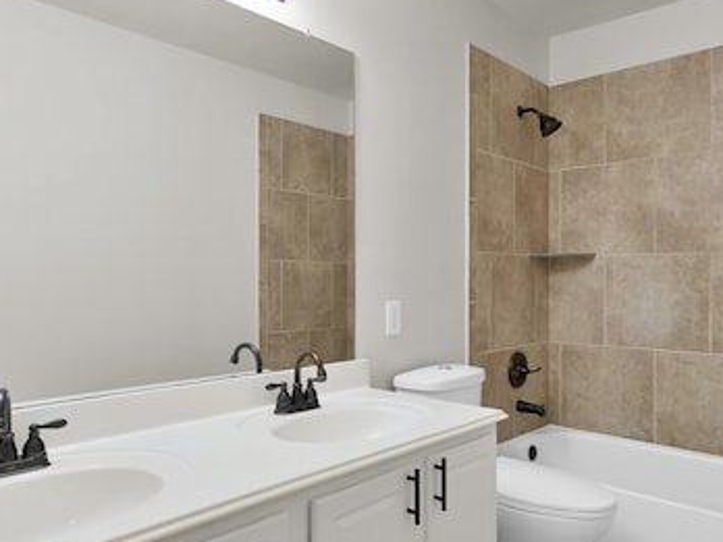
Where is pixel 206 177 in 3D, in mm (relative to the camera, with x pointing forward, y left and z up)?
(1672, 432, 258)

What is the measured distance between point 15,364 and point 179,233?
0.51 m

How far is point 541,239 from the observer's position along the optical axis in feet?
10.1

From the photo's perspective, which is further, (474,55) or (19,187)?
(474,55)

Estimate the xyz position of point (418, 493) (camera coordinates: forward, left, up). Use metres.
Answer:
(1.48, -0.14, -0.55)

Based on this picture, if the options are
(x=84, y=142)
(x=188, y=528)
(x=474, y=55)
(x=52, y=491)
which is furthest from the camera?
(x=474, y=55)

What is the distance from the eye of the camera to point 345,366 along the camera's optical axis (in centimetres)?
200

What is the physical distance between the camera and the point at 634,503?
2.27 metres

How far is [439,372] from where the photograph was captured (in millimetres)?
2227

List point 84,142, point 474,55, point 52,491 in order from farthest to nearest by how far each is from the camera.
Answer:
point 474,55 → point 84,142 → point 52,491

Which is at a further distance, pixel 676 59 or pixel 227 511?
pixel 676 59

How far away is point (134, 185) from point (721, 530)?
219cm

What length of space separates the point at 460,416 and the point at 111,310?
968 mm

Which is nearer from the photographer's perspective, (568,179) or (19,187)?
(19,187)

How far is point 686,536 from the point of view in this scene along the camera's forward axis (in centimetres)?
215

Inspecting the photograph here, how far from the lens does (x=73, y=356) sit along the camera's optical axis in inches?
54.4

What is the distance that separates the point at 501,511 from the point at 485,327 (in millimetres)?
858

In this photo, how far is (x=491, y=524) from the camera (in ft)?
5.66

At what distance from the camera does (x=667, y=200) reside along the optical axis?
2.77 meters

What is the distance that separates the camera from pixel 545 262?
3.13m

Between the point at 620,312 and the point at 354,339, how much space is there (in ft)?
4.94

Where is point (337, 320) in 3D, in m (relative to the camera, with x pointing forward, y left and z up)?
(2.02, 0.08, -0.17)

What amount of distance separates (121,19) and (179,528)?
4.00 feet
